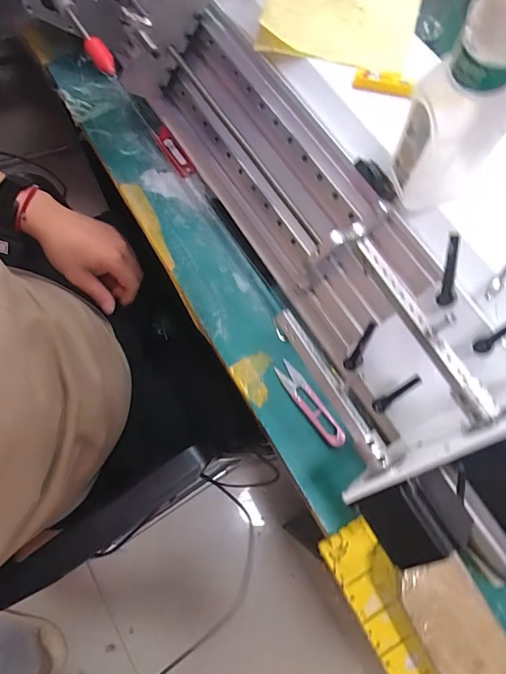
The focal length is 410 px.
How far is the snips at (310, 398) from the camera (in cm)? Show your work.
Opposite edges: (275, 367), (339, 448)
True span parallel to the image plane ≈ 11.0 cm
Apparent span = √((339 − 275)² + (448 − 367)²) = 103 px
Distance = focal length × true span ÷ apparent span = 410 × 11.0 ÷ 103 = 43.8 cm
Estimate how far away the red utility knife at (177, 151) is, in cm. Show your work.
Opposite edges: (158, 128), (191, 175)
True span parallel to the image plane ≈ 7.5 cm
Apparent span = √((191 − 158)² + (175 − 128)²) = 57 px
Distance = focal length × true span ÷ apparent span = 410 × 7.5 ÷ 57 = 53.9 cm
